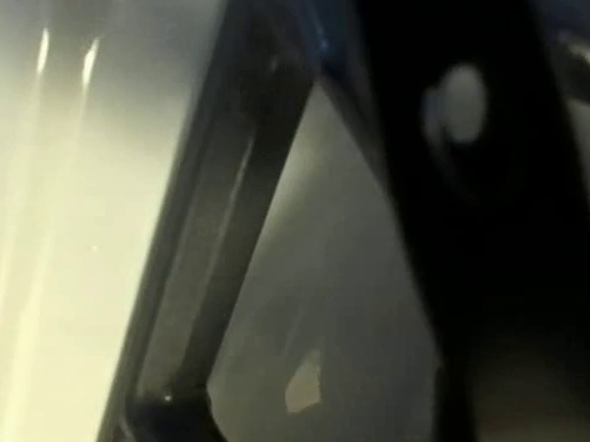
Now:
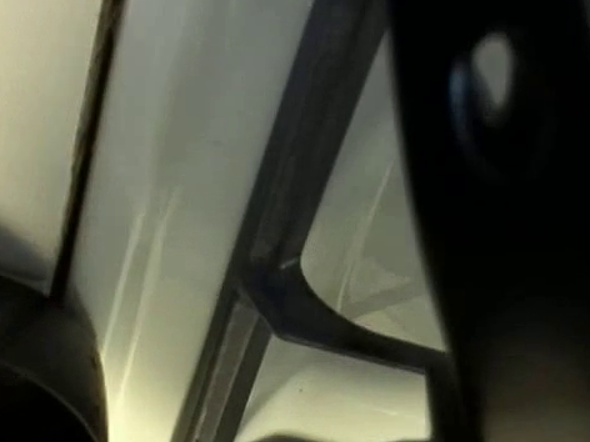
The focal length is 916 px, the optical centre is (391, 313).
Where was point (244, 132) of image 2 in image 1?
[123, 234]
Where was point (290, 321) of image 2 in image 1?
out of view
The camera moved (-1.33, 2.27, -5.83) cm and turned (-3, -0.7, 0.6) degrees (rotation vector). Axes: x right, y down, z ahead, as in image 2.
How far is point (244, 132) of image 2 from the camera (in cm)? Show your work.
Match in image 1: (123, 234)
Lens distortion: small
Without the rotation = (123, 234) rotated by (3, 0.7, -0.6) degrees = (133, 189)
Shift in x = 133 - 244 = -111 px
Pixels from centre = 133 - 391 = -258 px
Depth = (focal length * move right - pixels from centre * move ahead) / shift = (916 * (-1.33) - (-258) * (-5.83)) / (-111) = (-1218.28 - 1504.14) / (-111) = -2722.42 / (-111) = 24.5 cm
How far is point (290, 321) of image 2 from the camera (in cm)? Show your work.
Match in image 1: out of view, so can't triangulate
Depth by eye ≈ 26.2 cm
